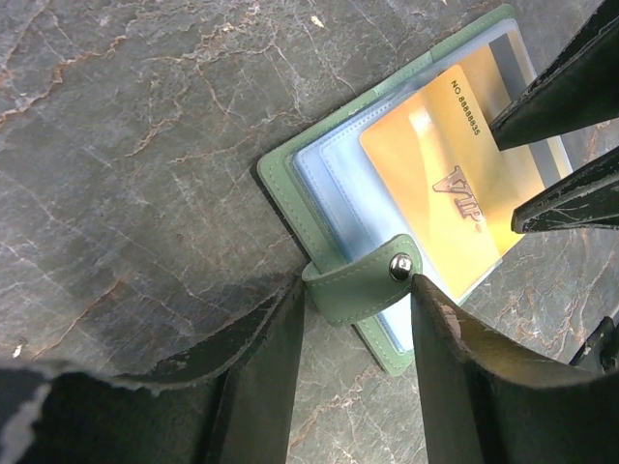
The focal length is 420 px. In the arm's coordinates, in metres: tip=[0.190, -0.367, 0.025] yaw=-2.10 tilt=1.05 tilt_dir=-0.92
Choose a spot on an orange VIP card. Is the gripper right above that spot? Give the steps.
Orange VIP card: at (430, 149)
Spot straight below the gripper: (356, 285)
Error right in the picture ≈ 0.035 m
Error up in the picture ≈ 0.053 m
Picture right, in the arm's axes = (cos(yaw), sin(yaw)) = (cos(-2.10), sin(-2.10)) = (-0.505, -0.863)
Picture up, in the arm's axes = (-sin(yaw), cos(yaw)) = (0.863, -0.505)
Move = error right × picture right + error up × picture up = 0.035 × (-0.505, -0.863) + 0.053 × (0.863, -0.505) = (0.028, -0.057) m
Goal = tip + move = (0.190, -0.367) + (0.028, -0.057) = (0.218, -0.424) m
Length of the move = √(0.028² + (-0.057)²) = 0.064 m
Lined up (within 0.02 m)? 0.064 ≥ 0.02, so no
